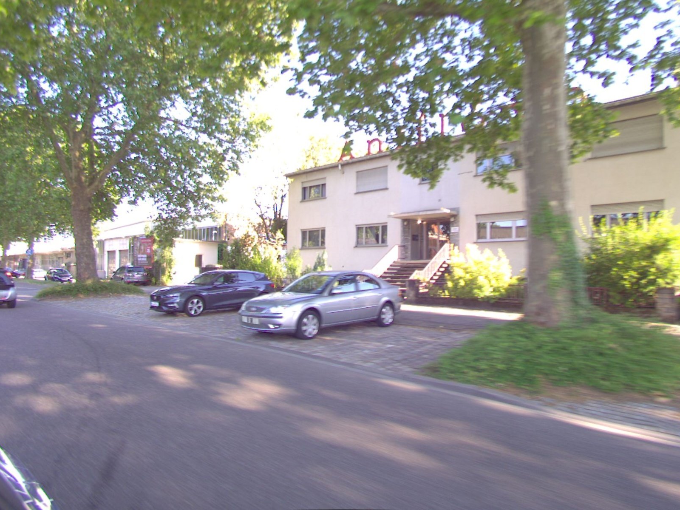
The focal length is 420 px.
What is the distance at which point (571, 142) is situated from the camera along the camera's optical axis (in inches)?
264

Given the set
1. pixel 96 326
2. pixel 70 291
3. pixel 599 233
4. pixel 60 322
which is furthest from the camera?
pixel 70 291

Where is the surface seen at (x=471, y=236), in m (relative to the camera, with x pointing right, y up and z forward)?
(6.45, 0.89, 20.70)

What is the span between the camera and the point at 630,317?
21.6 ft

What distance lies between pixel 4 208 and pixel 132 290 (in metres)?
24.2

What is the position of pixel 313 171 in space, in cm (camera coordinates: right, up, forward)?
(-177, 548, 2853)

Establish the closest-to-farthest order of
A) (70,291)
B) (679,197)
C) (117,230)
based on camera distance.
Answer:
(679,197)
(70,291)
(117,230)

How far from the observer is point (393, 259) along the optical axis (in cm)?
2260

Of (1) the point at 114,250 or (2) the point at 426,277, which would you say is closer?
(2) the point at 426,277

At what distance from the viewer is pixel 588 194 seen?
17234 mm

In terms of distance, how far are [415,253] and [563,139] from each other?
1717cm

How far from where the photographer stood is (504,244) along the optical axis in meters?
19.6

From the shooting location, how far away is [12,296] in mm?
14979

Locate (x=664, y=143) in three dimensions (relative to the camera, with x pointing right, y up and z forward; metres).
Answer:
(12.13, 4.04, 15.66)

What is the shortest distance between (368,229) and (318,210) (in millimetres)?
4248

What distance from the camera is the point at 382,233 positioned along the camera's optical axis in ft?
97.8

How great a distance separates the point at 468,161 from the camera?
20.9 m

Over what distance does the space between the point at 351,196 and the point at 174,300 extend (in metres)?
15.3

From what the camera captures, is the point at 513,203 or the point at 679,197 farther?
the point at 513,203

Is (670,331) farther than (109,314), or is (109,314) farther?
(109,314)

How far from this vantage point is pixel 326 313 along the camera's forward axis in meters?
9.40

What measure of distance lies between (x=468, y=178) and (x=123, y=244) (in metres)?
57.8

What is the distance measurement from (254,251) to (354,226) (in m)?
6.19
